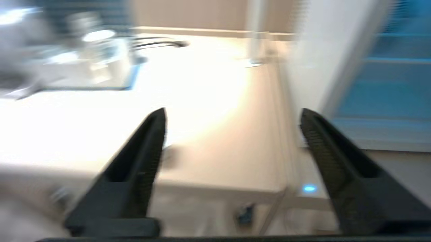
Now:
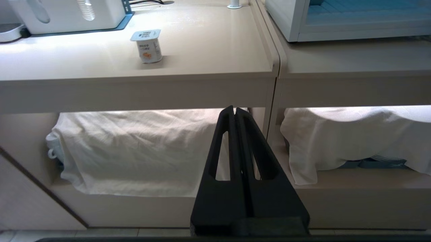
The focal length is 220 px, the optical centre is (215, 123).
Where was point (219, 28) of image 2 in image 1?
[232, 105]
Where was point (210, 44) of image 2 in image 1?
[221, 133]
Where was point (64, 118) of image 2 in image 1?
hidden
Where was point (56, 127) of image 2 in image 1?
hidden
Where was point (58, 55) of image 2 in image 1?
[71, 128]
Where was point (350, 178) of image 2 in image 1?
out of view
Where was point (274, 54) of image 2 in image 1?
[283, 177]
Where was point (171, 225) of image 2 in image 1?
out of view
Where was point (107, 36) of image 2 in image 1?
[120, 101]
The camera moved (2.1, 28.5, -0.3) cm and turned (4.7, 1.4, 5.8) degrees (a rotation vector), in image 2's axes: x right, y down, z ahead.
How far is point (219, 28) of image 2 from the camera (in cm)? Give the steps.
In image 1: (232, 105)
Lens distortion: small
Corrected for the turn = (232, 105) rotated by (-4.7, -1.4, -5.8) degrees = (226, 122)
Shift in y = 122 - 28 = 94 px
Pixels from centre = 122 - 123 = -1 px
Depth = (focal length * move down - pixels from centre * move ahead) / shift = (220 * 28.5 - (-1) * (-0.3)) / 94 = (6270 - 0.3) / 94 = 6269.7 / 94 = 66.7 cm
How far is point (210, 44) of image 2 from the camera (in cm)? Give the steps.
In image 1: (221, 133)
Lens distortion: small
Corrected for the turn = (221, 133) rotated by (-4.7, -1.4, -5.8) degrees = (218, 151)
Shift in y = 151 - 44 = 107 px
Pixels from centre = 151 - 123 = 28 px
Depth = (focal length * move down - pixels from centre * move ahead) / shift = (220 * 28.5 - 28 * (-0.3)) / 107 = (6270 - (-8.4)) / 107 = 6278.4 / 107 = 58.7 cm
